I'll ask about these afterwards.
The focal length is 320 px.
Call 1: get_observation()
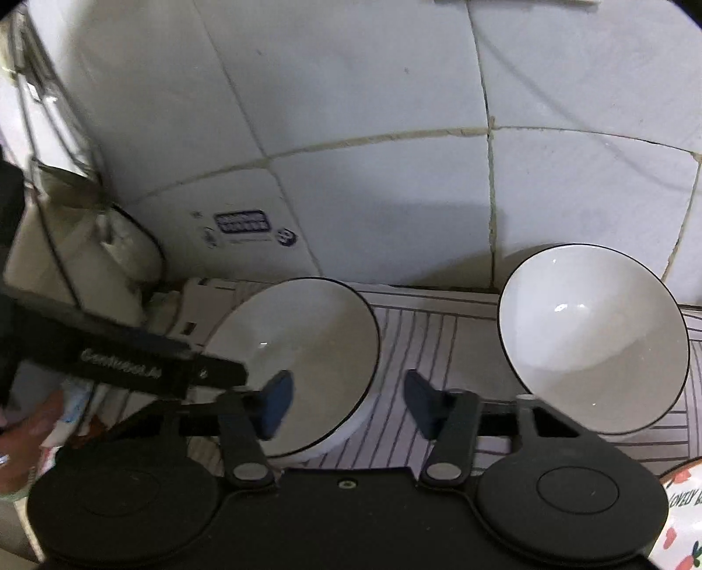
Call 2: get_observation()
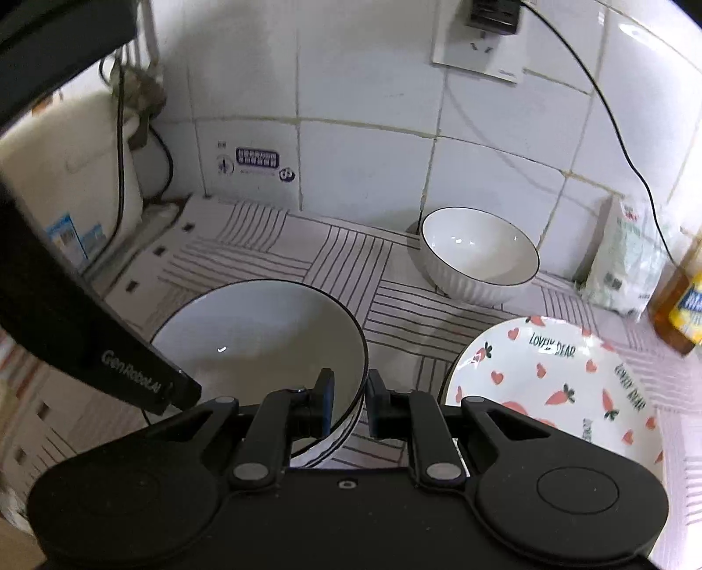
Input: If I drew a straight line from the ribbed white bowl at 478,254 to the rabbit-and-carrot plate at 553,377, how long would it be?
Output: 15.2 cm.
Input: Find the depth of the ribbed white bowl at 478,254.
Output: 31.9 cm.
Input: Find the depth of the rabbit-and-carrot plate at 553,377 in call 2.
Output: 22.0 cm.
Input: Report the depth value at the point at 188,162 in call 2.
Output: 37.9 cm.
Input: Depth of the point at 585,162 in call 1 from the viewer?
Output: 14.0 cm.
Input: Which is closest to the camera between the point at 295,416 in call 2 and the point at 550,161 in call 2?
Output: The point at 295,416 in call 2.
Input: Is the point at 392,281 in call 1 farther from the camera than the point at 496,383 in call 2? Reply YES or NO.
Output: YES.
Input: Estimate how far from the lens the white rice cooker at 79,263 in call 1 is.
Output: 23.6 cm.
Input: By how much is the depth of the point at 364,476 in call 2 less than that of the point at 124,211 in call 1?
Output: 25.5 cm.
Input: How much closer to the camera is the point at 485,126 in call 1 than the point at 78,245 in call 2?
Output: 10.6 cm.
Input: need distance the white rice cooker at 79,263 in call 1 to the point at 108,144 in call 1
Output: 12.7 cm.
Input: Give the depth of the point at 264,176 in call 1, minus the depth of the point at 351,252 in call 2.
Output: -11.7 cm.
